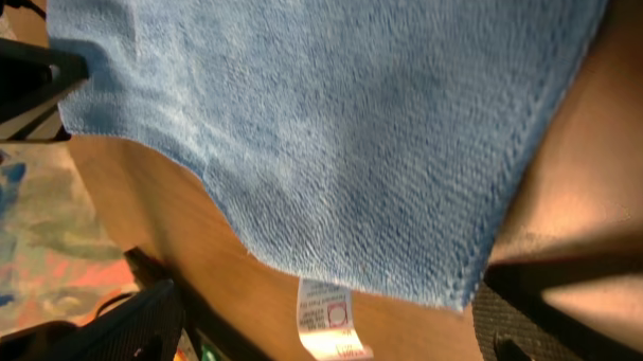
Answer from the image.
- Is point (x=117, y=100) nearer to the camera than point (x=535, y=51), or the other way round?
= point (x=535, y=51)
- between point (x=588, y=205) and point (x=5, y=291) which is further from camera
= point (x=5, y=291)
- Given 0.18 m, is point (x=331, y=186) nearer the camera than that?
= Yes.
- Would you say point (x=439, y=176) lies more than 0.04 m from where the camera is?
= Yes.
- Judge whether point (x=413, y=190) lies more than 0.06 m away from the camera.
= Yes.
